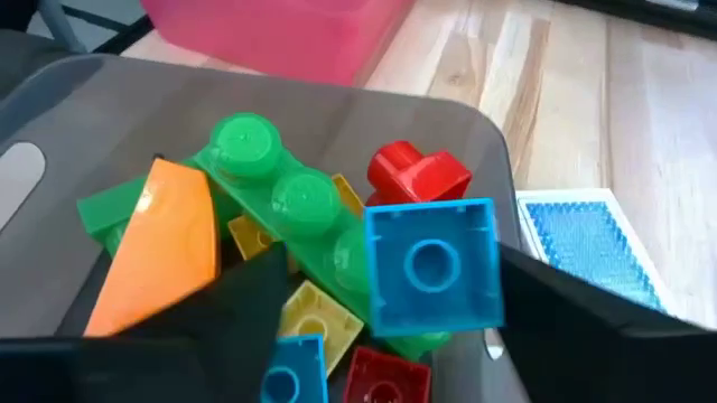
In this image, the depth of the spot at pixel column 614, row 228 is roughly 21.0 cm.
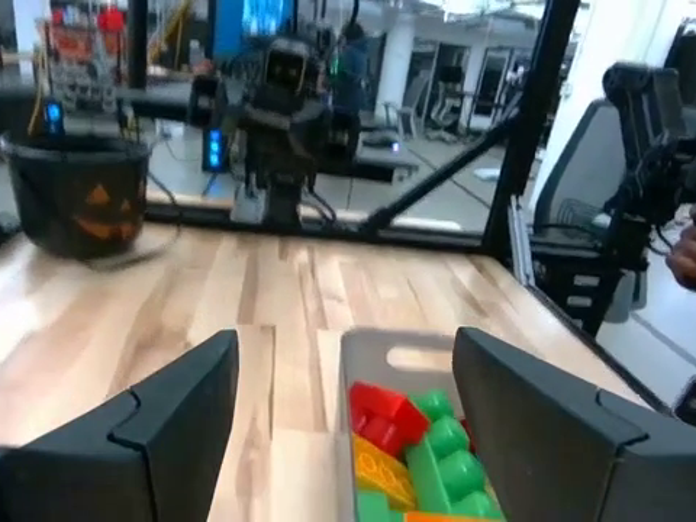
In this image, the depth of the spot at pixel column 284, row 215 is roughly 75.2 cm.
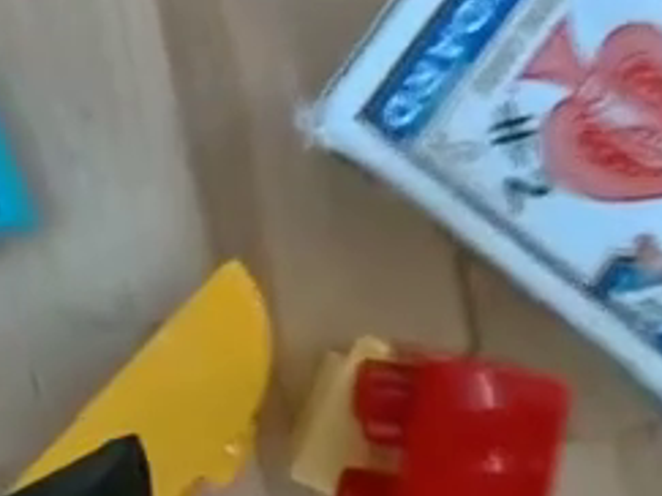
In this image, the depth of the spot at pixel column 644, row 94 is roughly 16.4 cm.
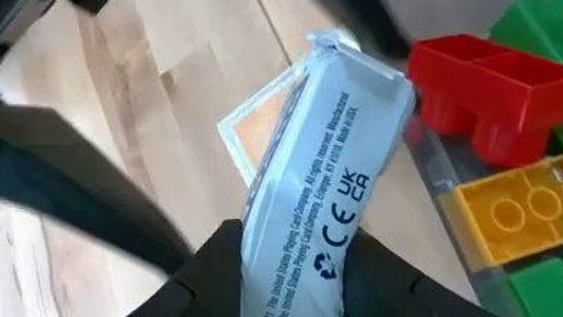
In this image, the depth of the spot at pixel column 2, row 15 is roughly 11.0 cm.
